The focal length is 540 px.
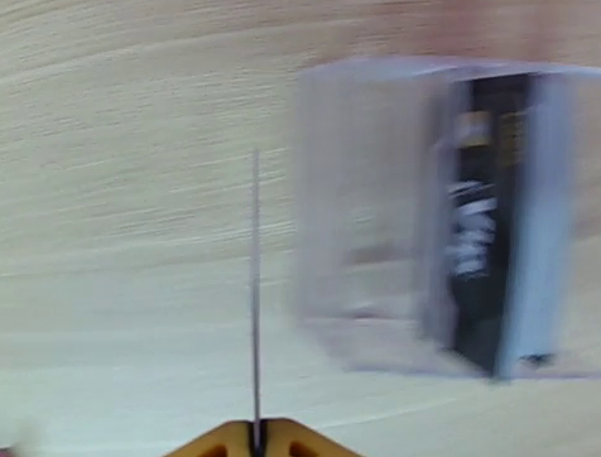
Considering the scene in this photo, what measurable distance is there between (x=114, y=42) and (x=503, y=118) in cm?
15.7

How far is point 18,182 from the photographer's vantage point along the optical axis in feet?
0.713

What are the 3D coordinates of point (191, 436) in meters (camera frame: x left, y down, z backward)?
(0.049, 0.099, -0.234)

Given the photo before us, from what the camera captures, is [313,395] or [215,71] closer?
[215,71]

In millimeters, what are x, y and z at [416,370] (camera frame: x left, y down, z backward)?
(-51, 62, -224)

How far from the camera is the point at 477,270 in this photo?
16.4cm

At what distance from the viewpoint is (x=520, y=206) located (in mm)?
154

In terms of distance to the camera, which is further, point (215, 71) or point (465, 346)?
point (215, 71)

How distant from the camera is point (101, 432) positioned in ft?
0.776

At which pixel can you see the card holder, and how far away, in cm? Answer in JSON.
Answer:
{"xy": [361, 212], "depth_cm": 21.3}

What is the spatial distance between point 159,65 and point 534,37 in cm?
15.9

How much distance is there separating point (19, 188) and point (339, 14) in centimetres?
16.0

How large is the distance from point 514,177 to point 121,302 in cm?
16.7

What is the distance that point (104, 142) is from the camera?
21.3cm

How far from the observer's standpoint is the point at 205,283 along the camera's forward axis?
22.1 centimetres

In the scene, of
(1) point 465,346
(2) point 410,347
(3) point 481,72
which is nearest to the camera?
(1) point 465,346

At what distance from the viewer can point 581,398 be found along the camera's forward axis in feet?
0.736

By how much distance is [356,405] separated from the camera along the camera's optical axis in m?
0.228

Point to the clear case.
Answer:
(485, 225)
